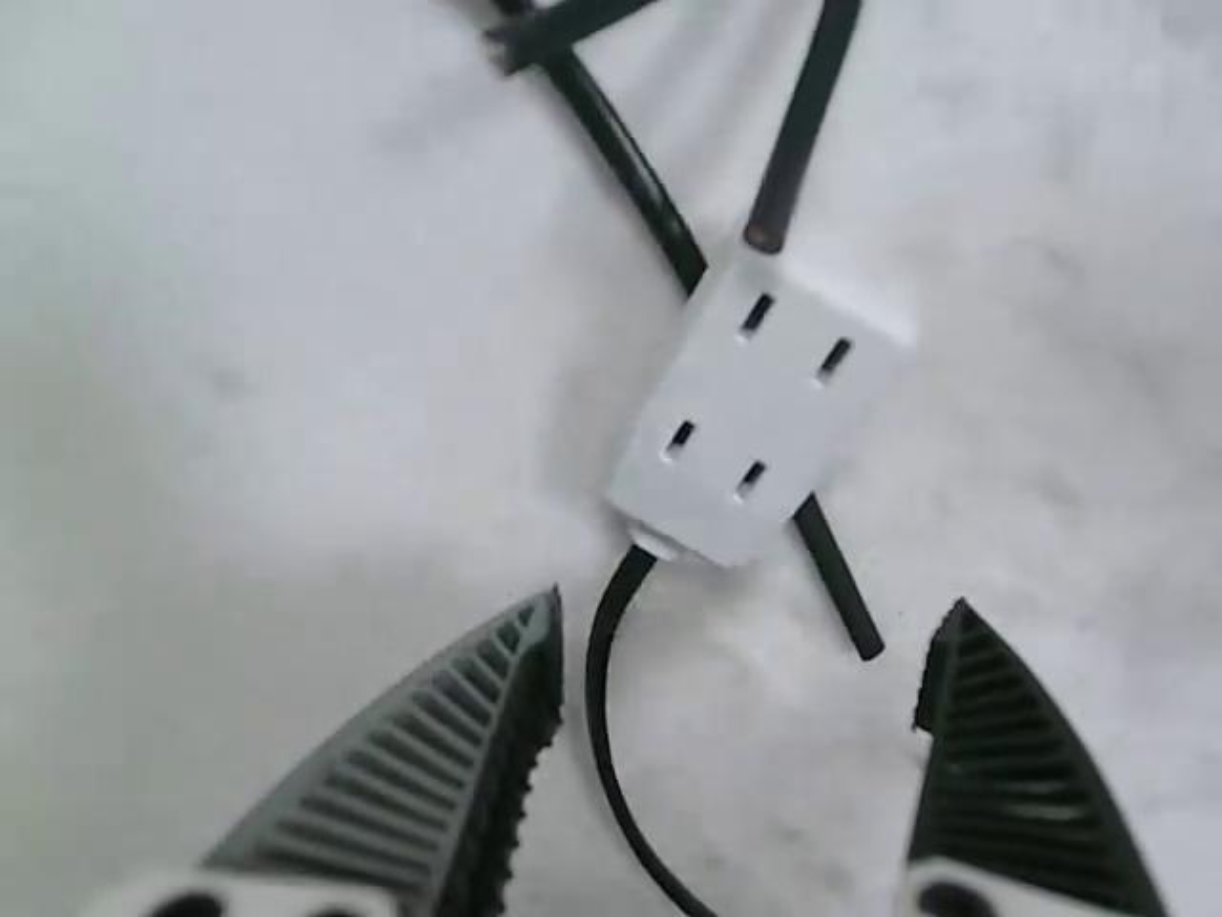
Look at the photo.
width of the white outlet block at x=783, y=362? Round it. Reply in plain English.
I'd say 3 centimetres.
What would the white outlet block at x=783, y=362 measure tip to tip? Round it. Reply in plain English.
5 centimetres.
